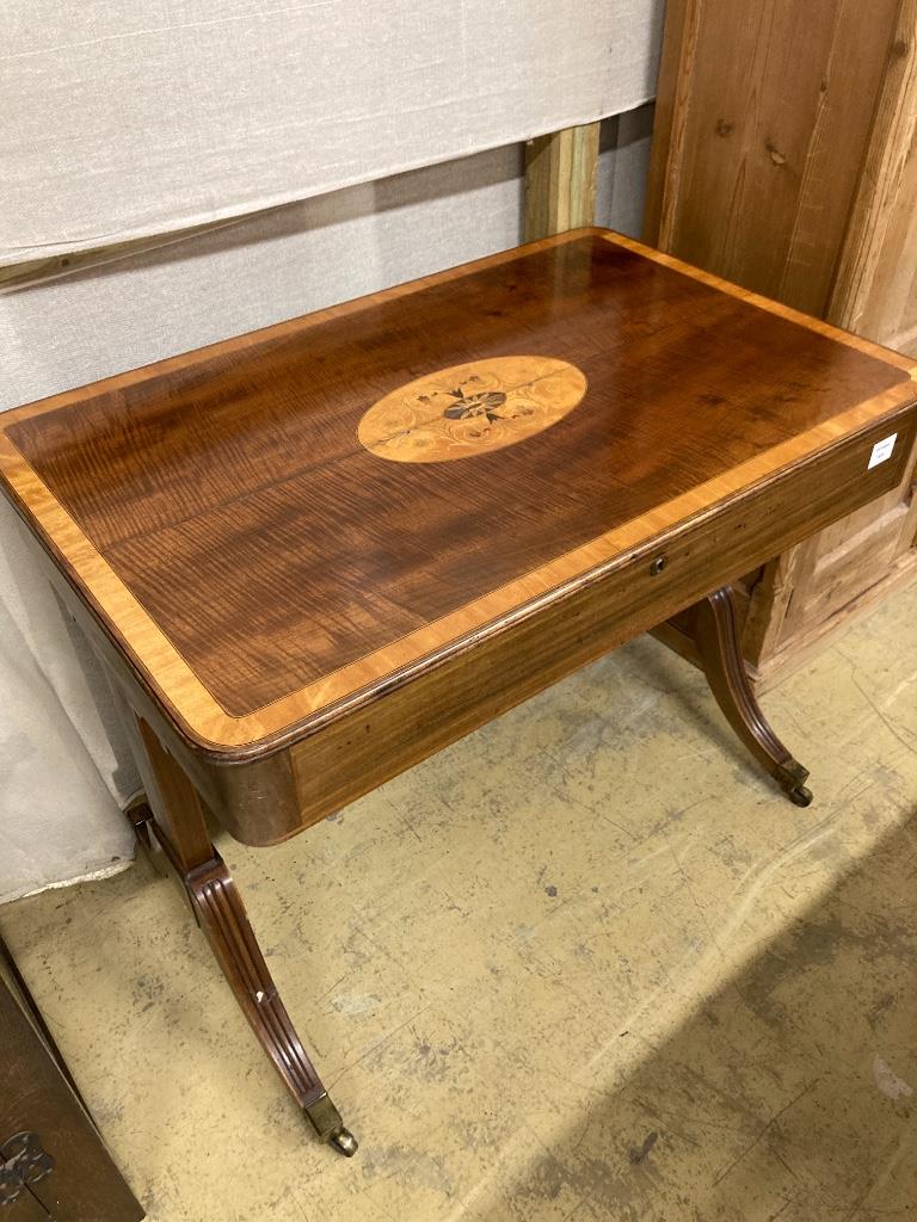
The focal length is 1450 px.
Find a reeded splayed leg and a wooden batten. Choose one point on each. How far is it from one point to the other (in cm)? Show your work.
Reeded splayed leg: at (232, 934), depth ≈ 180.4 cm
Wooden batten: at (561, 181), depth ≈ 208.0 cm
Difference across the image ≈ 110.6 cm
Depth difference = 208.0 - 180.4 = 27.6 cm
Distance = √(difference across the image² + depth difference²) = √(110.6² + 27.6²) = 114.0 cm
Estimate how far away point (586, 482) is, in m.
1.563
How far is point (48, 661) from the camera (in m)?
1.985
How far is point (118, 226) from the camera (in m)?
1.687
